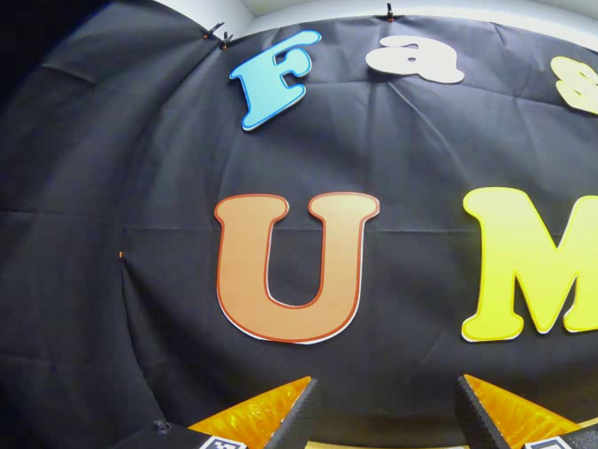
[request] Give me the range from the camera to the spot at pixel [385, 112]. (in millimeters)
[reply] about 526 millimeters
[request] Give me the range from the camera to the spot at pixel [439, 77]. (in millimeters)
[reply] about 515 millimeters
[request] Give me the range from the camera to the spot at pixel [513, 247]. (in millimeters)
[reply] about 396 millimeters
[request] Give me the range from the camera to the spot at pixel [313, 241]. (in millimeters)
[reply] about 512 millimeters
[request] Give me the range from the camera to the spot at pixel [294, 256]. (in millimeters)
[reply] about 518 millimeters
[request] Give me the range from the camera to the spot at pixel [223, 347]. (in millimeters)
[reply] about 526 millimeters
